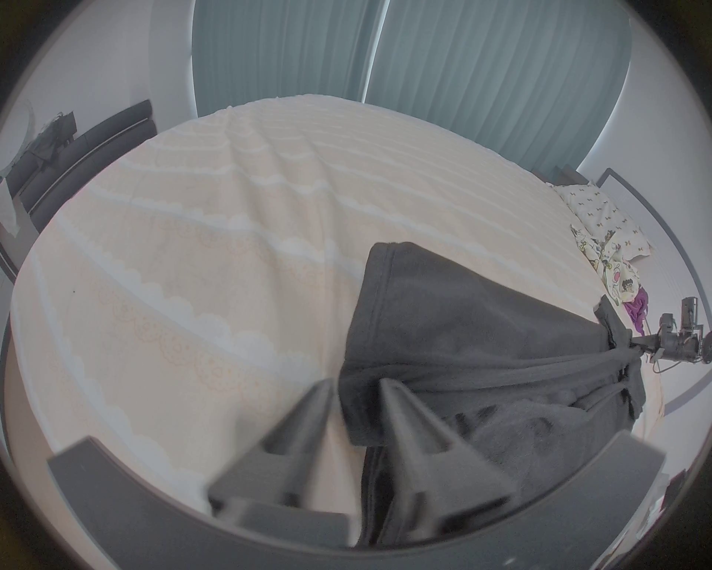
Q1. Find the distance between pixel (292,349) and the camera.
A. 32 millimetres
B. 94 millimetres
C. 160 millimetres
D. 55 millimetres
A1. B. 94 millimetres

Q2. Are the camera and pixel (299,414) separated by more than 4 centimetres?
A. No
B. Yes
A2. B. Yes

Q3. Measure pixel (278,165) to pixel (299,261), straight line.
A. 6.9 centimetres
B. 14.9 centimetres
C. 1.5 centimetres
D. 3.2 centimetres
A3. B. 14.9 centimetres

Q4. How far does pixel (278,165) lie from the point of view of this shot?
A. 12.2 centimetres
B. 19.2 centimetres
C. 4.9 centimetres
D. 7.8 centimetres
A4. B. 19.2 centimetres

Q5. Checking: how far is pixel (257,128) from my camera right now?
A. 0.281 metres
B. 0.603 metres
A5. A. 0.281 metres

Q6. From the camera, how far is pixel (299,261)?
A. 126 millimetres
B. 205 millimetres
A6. A. 126 millimetres

